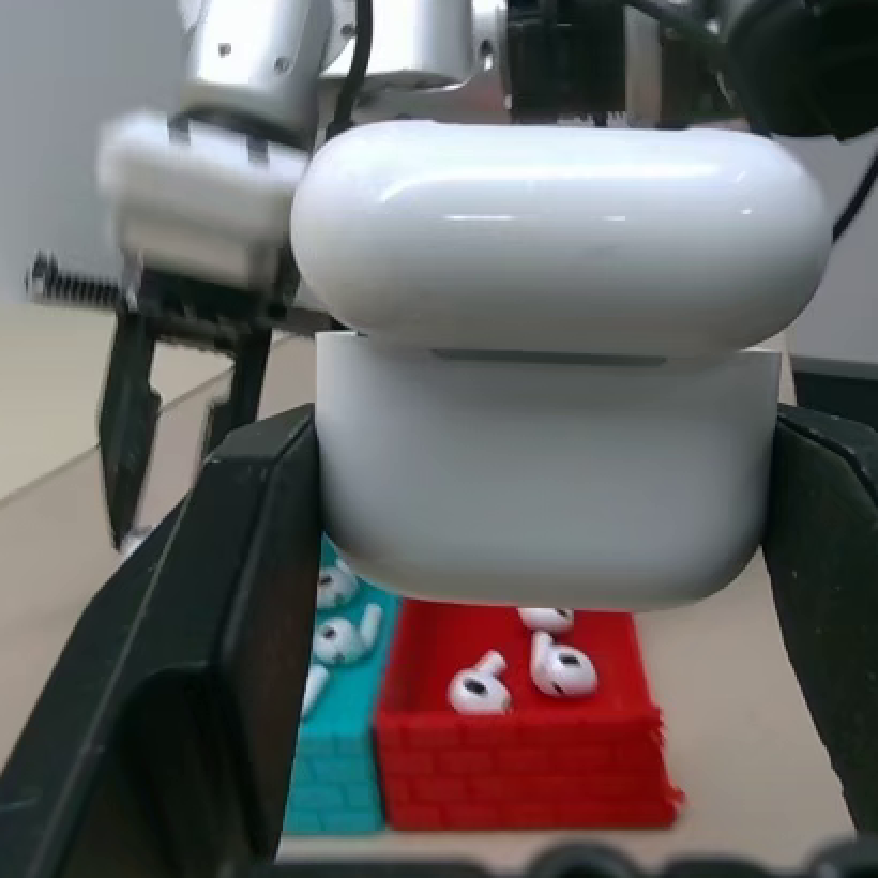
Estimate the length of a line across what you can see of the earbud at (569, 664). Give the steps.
Physical span ≈ 1.8 cm
Edges: (532, 664), (592, 664)
Apparent span = 592 − 532 = 60 px
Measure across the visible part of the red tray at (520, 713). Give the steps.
Physical span ≈ 7.1 cm
Edges: (377, 715), (658, 712)
Apparent span = √((658 − 377)² + (715 − 712)²) = 281 px
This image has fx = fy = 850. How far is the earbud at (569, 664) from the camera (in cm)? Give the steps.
Depth = focal length × physical span / apparent span = 850 × 1.8 / 60 = 25.5 cm
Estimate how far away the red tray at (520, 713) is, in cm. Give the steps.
Depth = focal length × physical span / apparent span = 850 × 7.1 / 281 = 21.5 cm
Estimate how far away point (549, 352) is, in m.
0.085
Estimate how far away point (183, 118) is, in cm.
24.9
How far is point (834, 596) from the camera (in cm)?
7.6
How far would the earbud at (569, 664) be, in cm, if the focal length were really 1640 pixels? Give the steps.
Depth = focal length × physical span / apparent span = 1640 × 1.8 / 60 = 49.2 cm
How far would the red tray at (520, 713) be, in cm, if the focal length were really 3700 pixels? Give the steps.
Depth = focal length × physical span / apparent span = 3700 × 7.1 / 281 = 93.5 cm
